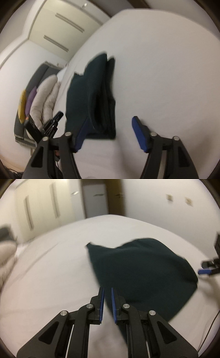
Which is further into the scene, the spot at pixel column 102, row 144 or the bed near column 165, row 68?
spot at pixel column 102, row 144
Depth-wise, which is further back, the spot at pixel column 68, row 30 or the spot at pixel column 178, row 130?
spot at pixel column 68, row 30
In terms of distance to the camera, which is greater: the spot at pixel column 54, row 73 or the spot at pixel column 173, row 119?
spot at pixel column 54, row 73
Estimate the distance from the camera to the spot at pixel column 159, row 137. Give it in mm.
62
